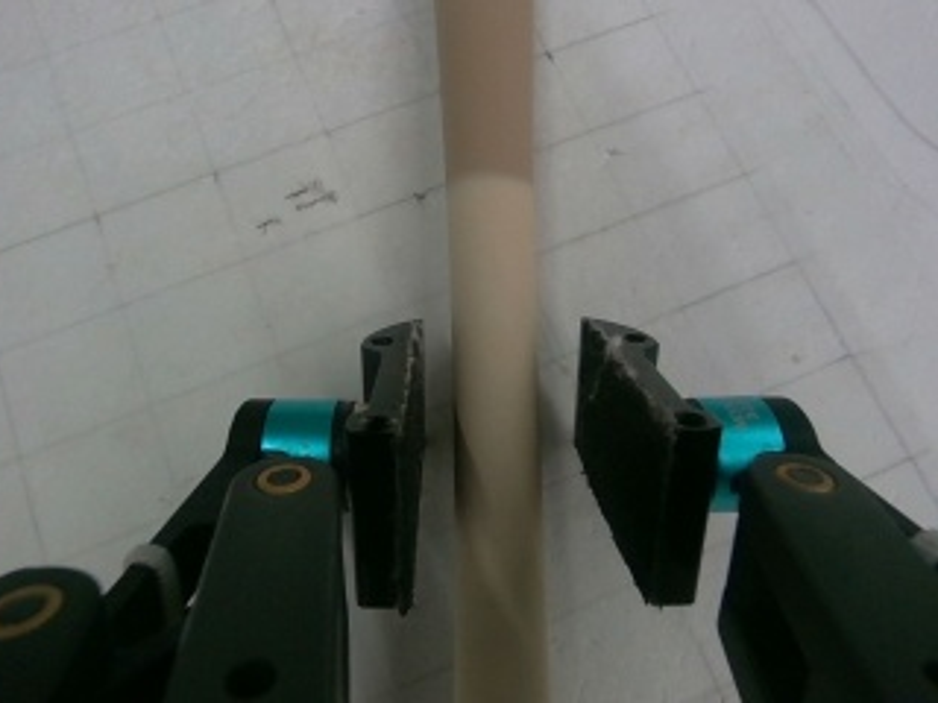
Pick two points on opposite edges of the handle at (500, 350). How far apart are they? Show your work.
True span: about 1.2 cm
Endpoints: (453, 352), (535, 350)
Span in the image = sqrt((535 - 453)^2 + (352 - 350)^2) = 82 px
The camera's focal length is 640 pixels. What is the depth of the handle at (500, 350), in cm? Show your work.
Depth = focal length * true span / span in the image = 640 * 1.2 / 82 = 9.4 cm
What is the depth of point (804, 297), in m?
0.114
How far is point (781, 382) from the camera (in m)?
0.110
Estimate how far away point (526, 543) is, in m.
0.086
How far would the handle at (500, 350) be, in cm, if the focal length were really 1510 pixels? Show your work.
Depth = focal length * true span / span in the image = 1510 * 1.2 / 82 = 22.1 cm
